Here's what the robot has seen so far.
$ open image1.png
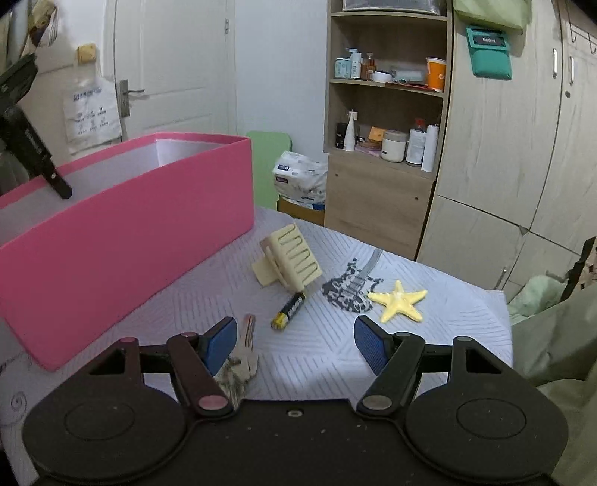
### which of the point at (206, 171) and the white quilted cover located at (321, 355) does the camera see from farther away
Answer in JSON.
{"estimate": "point at (206, 171)"}

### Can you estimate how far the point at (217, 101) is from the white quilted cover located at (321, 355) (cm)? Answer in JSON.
{"estimate_cm": 171.0}

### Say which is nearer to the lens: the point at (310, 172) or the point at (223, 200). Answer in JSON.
{"estimate": "point at (223, 200)"}

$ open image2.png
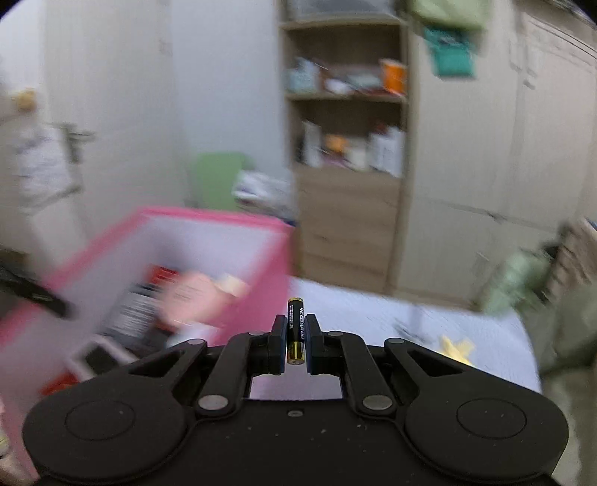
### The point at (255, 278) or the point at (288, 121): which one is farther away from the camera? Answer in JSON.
{"estimate": "point at (288, 121)"}

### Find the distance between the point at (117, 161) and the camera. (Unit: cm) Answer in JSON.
{"estimate_cm": 112.7}

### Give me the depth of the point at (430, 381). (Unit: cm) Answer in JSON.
{"estimate_cm": 6.1}

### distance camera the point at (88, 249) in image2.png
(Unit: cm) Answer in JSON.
{"estimate_cm": 26.3}

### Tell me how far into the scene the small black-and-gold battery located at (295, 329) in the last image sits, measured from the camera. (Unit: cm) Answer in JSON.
{"estimate_cm": 12.0}

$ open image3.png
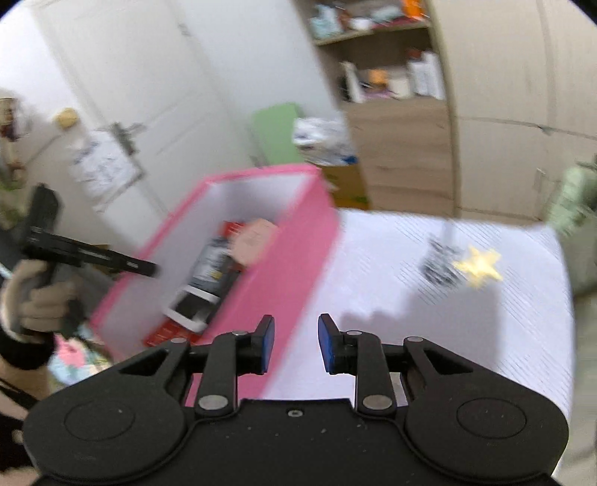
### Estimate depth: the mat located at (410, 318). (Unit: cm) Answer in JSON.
{"estimate_cm": 26.1}

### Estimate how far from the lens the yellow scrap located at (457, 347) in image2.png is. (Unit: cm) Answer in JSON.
{"estimate_cm": 24.8}

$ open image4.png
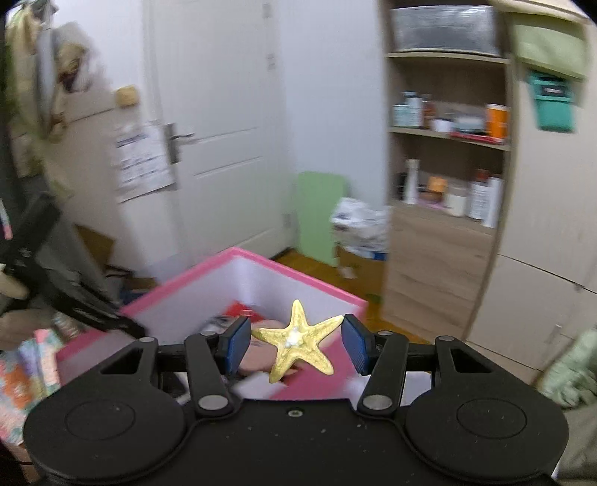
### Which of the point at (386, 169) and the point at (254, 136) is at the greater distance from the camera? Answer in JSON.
{"estimate": "point at (254, 136)"}

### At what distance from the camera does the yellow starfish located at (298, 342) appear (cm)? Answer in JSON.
{"estimate_cm": 13.8}

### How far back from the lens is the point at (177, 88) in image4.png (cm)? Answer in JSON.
{"estimate_cm": 105.1}

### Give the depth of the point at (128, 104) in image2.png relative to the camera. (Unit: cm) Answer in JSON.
{"estimate_cm": 107.8}

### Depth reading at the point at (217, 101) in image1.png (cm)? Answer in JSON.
{"estimate_cm": 145.5}

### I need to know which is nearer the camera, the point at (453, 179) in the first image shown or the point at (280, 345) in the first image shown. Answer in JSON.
{"estimate": "point at (280, 345) in the first image shown"}

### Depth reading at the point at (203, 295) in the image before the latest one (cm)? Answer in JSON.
{"estimate_cm": 36.4}

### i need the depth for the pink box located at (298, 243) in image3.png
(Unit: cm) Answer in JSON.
{"estimate_cm": 29.3}

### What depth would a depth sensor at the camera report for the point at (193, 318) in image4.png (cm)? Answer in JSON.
{"estimate_cm": 36.3}

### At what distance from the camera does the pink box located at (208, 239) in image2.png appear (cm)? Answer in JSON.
{"estimate_cm": 30.7}

